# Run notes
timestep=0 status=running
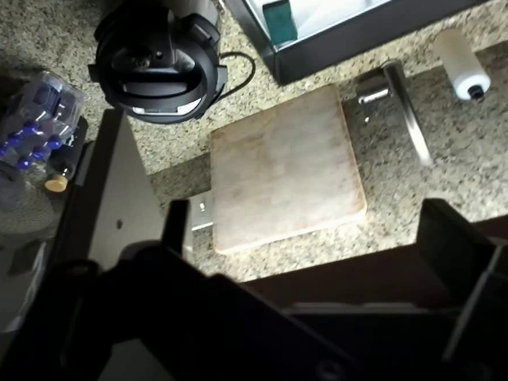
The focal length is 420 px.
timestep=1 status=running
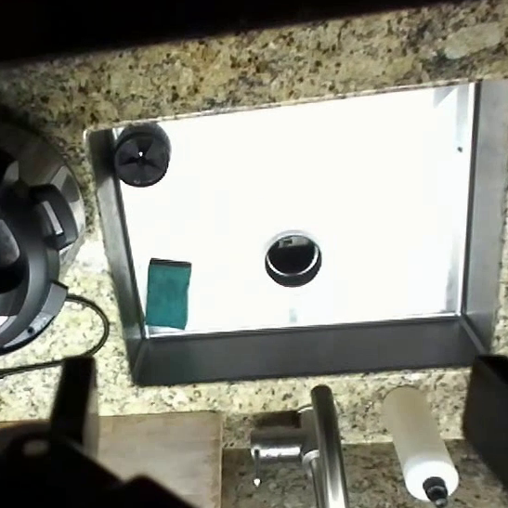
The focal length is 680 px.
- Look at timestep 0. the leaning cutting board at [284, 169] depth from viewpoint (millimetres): 1016
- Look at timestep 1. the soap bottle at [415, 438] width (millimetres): 65
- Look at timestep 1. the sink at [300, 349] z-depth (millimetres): 1079
